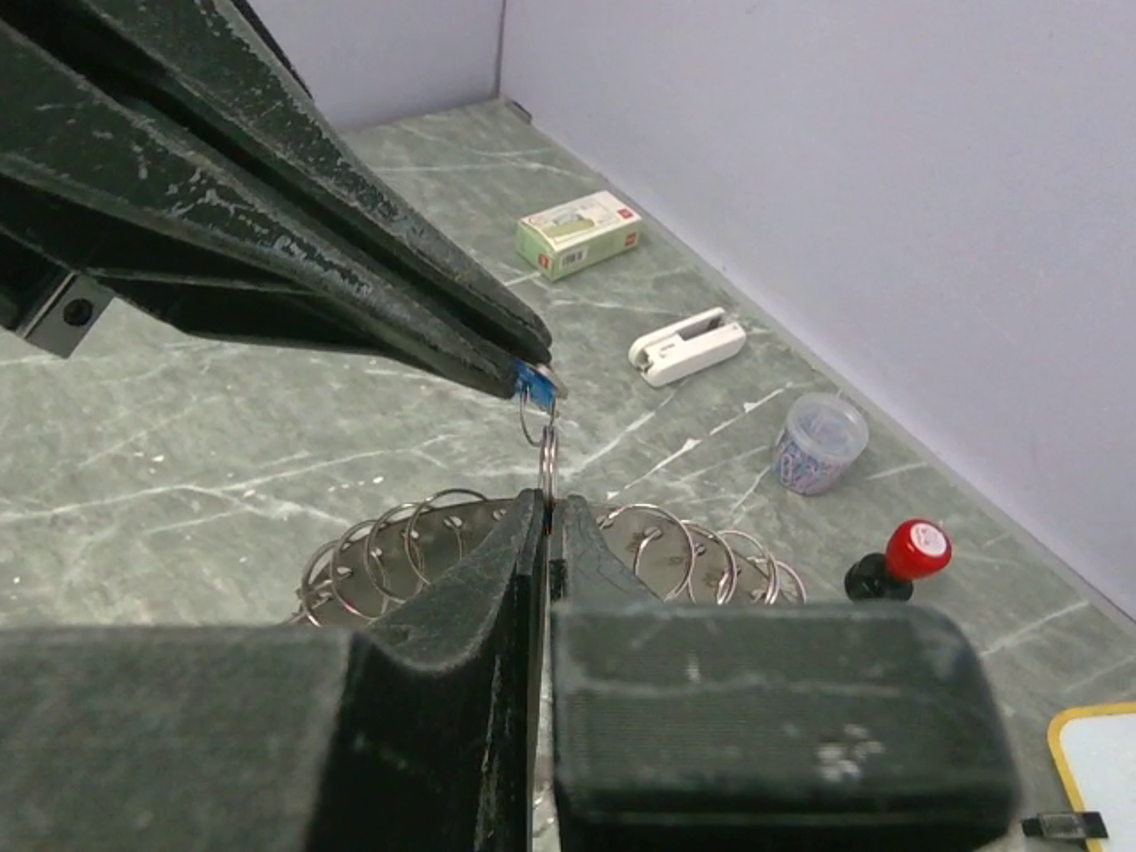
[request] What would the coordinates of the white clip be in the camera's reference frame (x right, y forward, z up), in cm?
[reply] (10.0, 58.6, 6.7)
